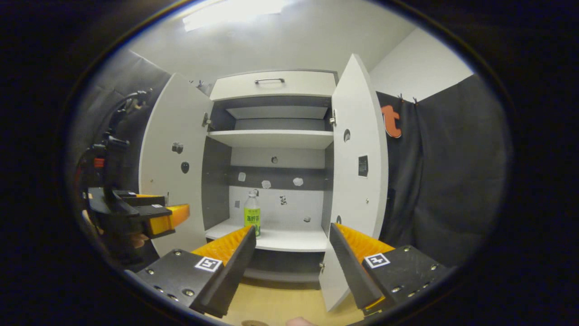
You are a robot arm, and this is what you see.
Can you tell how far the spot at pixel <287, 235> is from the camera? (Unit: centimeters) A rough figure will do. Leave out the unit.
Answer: 57
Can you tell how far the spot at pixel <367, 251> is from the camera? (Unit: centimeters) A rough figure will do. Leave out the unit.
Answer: 8
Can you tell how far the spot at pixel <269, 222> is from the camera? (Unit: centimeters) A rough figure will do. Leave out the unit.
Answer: 71
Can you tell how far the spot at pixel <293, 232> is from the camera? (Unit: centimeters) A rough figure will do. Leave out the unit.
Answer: 61
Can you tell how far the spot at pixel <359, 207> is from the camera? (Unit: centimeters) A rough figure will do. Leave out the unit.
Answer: 24
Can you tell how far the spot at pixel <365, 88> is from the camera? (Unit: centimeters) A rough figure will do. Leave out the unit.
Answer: 20
